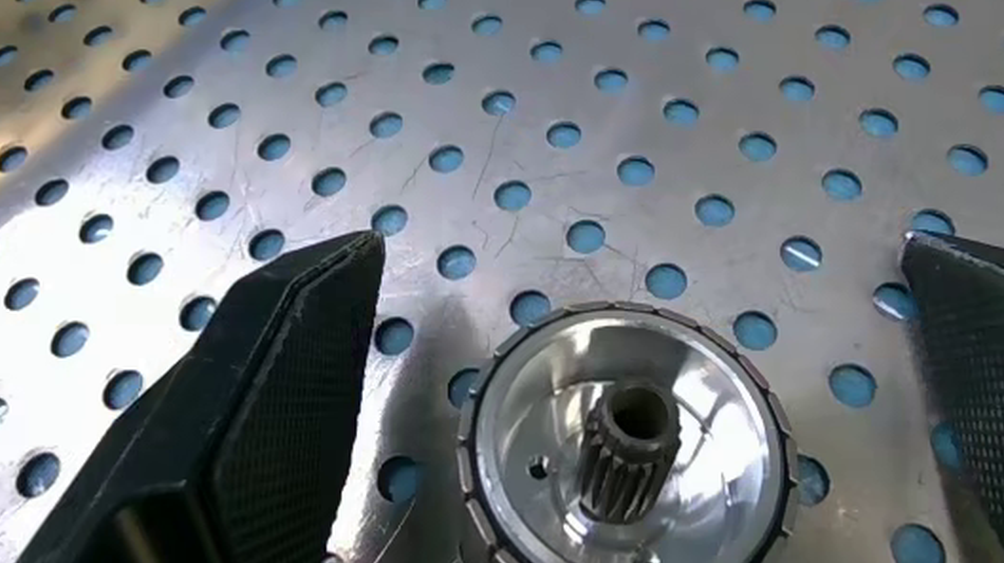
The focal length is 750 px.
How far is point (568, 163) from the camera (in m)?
0.128
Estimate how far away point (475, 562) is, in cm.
8.1
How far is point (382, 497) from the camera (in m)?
0.100
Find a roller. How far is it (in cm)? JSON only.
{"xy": [623, 465], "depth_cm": 7.6}
